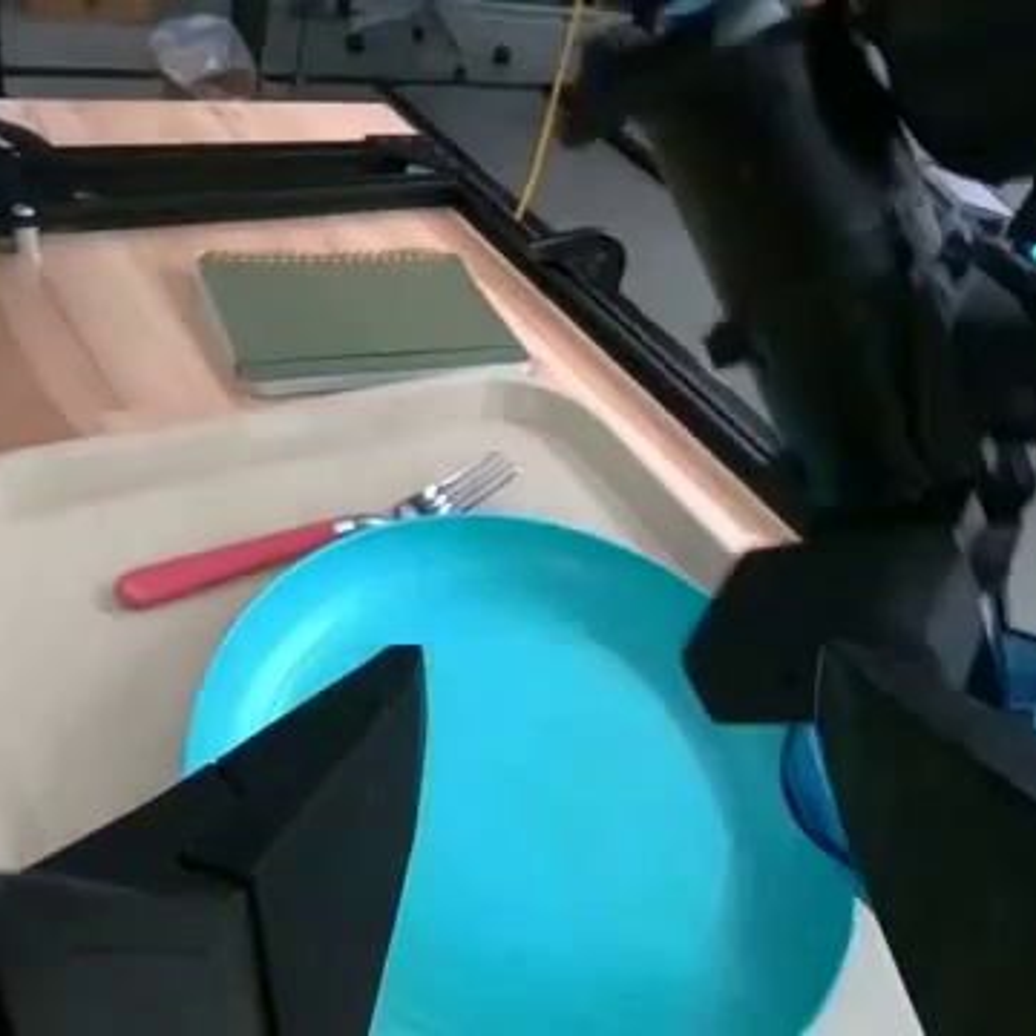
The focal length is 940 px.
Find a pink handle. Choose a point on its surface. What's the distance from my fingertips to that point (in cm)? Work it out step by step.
Where the fingertips would meet: at (636, 681), depth: about 10.9 cm
Pink handle: at (191, 574), depth: about 39.2 cm
Ahead = object depth - fingertip depth = 39.2 - 10.9 = 28.3 cm
Right of the fingertips: about -16.0 cm
Down from the fingertips: about 0.3 cm
Total distance = sqrt(ahead^2 + right^2 + down^2) = sqrt(28.3^2 + (-16.0)^2 + 0.3^2) = 32.5 cm
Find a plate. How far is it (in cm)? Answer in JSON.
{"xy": [625, 905], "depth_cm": 34.0}
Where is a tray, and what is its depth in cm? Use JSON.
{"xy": [56, 677], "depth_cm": 34.9}
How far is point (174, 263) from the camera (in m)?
0.569
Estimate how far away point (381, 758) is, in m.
0.083
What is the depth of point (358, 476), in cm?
47.5
